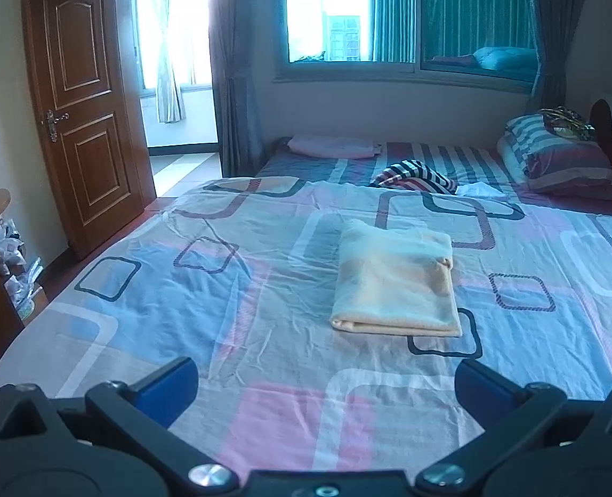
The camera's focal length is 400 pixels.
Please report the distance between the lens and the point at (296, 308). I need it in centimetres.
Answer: 58.3
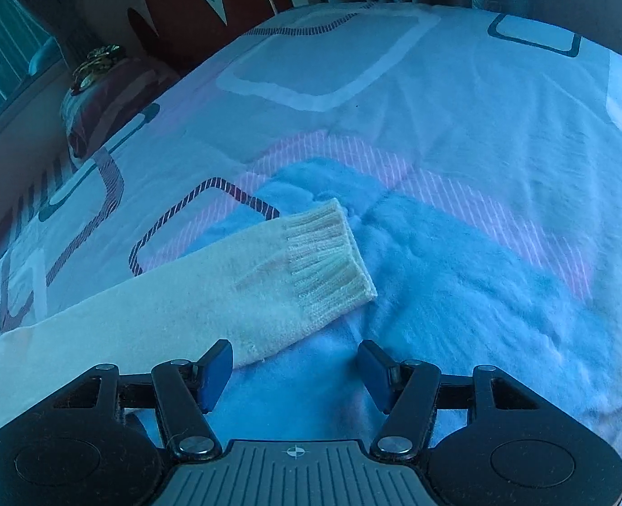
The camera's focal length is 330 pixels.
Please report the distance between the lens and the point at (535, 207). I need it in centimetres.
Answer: 16.6
